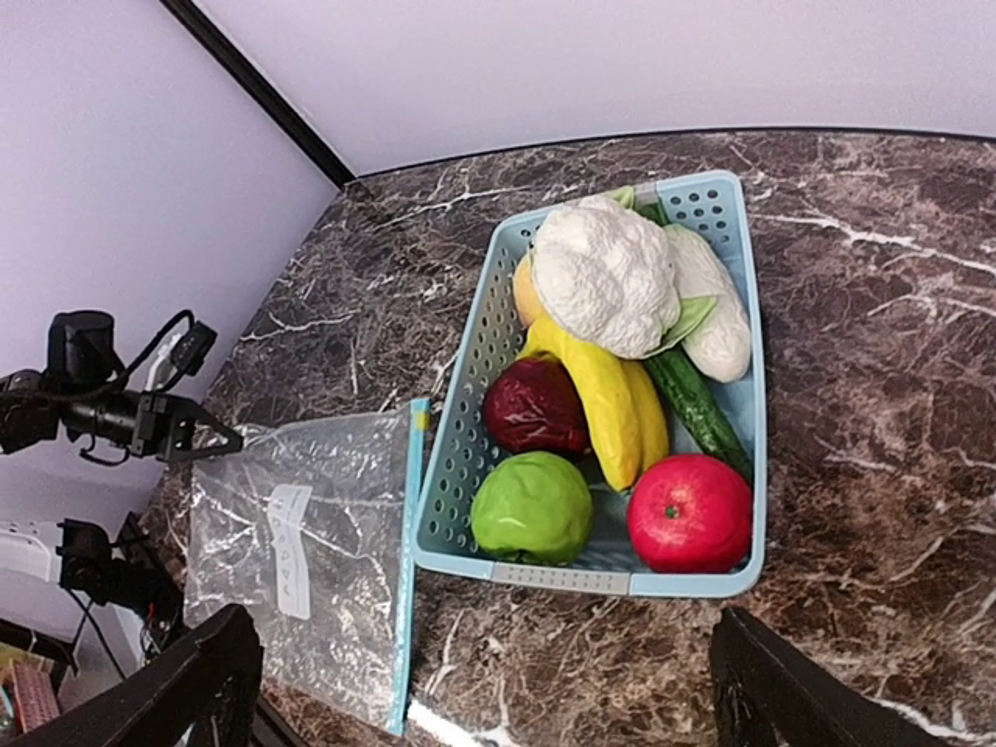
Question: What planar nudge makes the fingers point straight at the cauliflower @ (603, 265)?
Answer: 6.9 cm to the right / 1.3 cm up.

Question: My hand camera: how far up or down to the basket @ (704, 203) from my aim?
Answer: 4.6 cm up.

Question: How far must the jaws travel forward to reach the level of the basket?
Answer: 32.7 cm.

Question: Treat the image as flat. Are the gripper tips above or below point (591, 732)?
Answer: Above.

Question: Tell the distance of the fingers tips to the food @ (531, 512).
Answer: 21.1 cm.

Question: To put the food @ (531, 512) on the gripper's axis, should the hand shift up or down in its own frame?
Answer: Down.

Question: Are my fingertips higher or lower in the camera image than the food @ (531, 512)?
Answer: Lower.

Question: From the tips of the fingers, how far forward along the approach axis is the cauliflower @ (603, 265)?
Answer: 24.3 cm.

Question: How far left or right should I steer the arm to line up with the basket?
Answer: 16.6 cm to the right.

